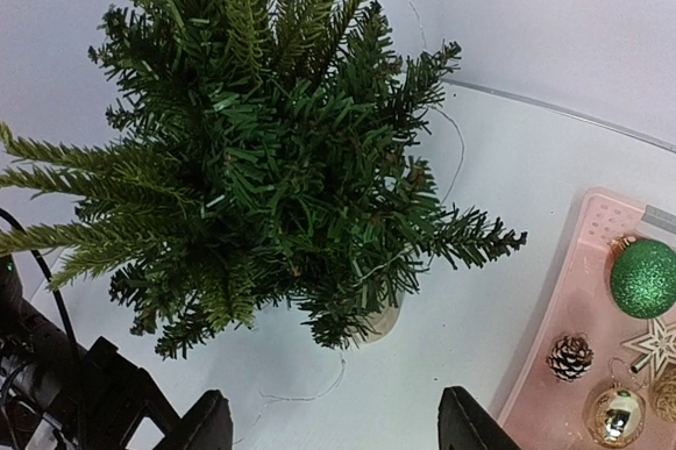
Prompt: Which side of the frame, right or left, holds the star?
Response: right

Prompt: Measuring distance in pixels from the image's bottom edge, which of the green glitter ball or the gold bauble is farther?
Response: the green glitter ball

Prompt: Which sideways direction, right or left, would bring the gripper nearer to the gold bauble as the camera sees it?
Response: right

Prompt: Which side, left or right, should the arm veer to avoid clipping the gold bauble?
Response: left

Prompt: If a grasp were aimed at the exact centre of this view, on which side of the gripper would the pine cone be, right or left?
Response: right

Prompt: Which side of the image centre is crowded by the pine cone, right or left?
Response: right

